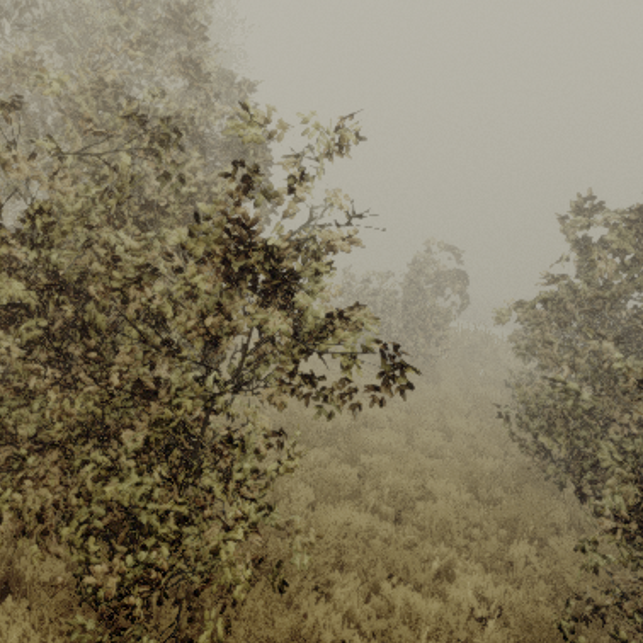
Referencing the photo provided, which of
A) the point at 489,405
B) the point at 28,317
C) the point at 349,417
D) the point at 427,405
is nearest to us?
the point at 28,317

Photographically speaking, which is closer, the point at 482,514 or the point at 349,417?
the point at 482,514

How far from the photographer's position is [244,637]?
16.3ft

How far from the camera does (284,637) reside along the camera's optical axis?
481 centimetres

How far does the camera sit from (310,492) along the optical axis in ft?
25.7

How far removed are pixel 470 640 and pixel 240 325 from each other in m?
4.50

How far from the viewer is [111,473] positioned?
13.0ft

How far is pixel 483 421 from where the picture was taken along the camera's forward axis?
1442 centimetres

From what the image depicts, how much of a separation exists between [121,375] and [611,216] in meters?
6.06

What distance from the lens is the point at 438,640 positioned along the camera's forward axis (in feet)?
19.3

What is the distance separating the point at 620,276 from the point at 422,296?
11482mm

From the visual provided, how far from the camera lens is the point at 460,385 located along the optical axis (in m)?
17.6

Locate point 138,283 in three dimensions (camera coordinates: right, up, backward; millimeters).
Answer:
(-1303, 273, -3679)

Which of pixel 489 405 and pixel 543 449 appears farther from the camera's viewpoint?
pixel 489 405

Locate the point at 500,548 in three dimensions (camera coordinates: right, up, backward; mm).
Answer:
(2220, -2886, -7771)

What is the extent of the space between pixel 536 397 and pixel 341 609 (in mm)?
5536

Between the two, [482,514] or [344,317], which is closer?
[344,317]

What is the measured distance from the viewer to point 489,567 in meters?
7.61

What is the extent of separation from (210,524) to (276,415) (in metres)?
6.47

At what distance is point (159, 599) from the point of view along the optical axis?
12.5ft

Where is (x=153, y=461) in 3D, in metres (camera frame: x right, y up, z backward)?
(-1.31, -1.07, -4.14)

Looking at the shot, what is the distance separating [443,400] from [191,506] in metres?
10.9

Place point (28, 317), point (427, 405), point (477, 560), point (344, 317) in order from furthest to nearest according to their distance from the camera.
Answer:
point (427, 405), point (477, 560), point (28, 317), point (344, 317)
